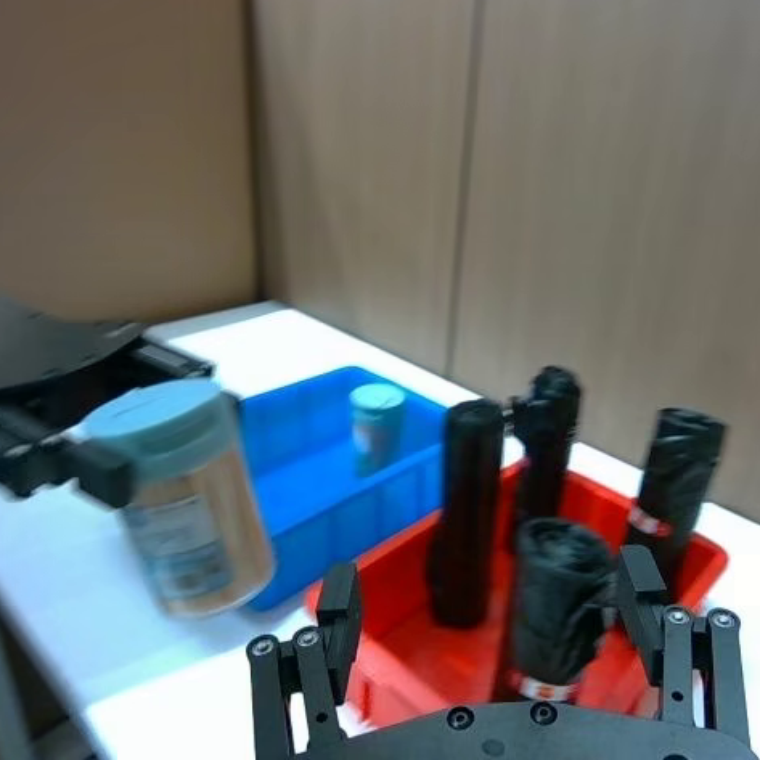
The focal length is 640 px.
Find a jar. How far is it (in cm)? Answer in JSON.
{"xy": [193, 526], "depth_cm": 22.2}
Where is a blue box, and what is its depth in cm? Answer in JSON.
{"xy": [328, 514], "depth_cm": 45.0}
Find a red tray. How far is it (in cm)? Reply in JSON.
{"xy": [389, 675], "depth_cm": 32.8}
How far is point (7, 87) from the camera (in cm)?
65.6
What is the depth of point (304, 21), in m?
0.770
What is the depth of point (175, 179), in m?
0.829
